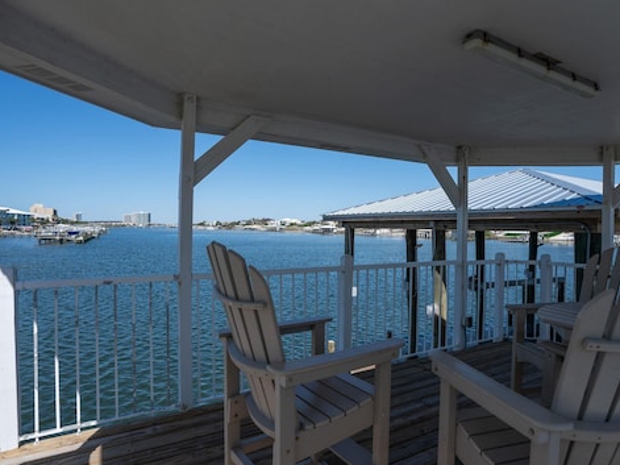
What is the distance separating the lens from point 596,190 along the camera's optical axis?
6.48 meters

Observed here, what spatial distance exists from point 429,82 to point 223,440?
2774 mm

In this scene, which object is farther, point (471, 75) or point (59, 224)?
point (59, 224)

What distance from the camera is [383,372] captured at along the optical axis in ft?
5.21

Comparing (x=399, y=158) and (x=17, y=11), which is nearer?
(x=17, y=11)

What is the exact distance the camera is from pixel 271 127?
11.5 ft

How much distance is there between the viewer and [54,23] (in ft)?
6.81

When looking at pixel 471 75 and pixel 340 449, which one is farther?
pixel 471 75

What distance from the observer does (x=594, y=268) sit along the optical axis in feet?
9.68

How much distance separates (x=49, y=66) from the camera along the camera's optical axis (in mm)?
2192

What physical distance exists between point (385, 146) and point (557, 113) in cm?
164

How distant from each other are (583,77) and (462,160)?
7.16ft

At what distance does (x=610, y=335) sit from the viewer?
981mm

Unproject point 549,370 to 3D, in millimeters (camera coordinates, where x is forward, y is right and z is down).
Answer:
(2103, 1423, 819)

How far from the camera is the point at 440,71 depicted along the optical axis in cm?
235

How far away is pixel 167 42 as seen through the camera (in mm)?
2204

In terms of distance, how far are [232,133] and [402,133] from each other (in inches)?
68.5

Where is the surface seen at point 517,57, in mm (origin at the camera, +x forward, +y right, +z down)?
(1965, 1142, -958)

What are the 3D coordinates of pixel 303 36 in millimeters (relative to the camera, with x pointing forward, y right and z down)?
(2035, -25, -1045)

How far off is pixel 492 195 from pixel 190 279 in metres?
6.17

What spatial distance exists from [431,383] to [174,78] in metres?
3.17

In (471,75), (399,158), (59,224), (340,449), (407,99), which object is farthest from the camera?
(59,224)

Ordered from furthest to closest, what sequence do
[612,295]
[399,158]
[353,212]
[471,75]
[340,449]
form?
[353,212] > [399,158] > [471,75] > [340,449] > [612,295]
